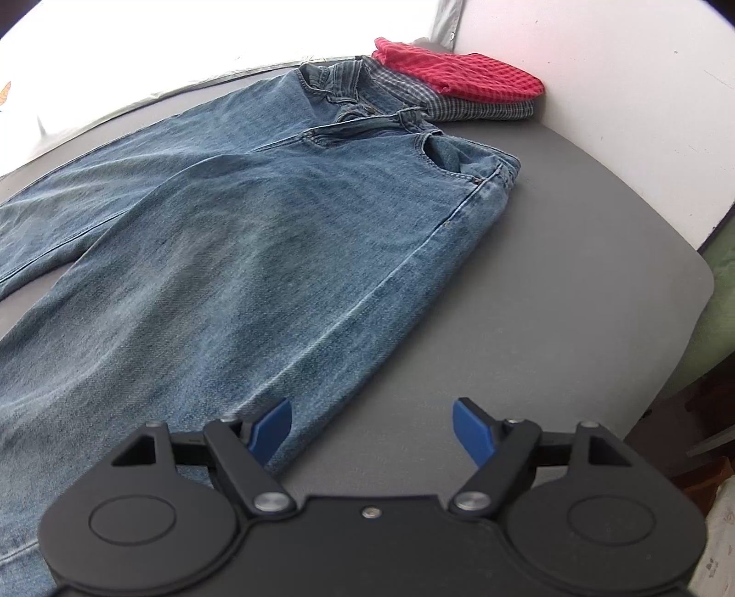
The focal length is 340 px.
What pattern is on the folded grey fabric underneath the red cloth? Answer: The folded grey fabric has a checked pattern.
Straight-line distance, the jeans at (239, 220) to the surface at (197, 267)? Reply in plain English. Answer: It's about 5.0 centimetres.
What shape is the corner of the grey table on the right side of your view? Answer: The corner of the grey table is rounded.
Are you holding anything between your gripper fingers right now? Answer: No, there is nothing held between my gripper fingers, which are apart.
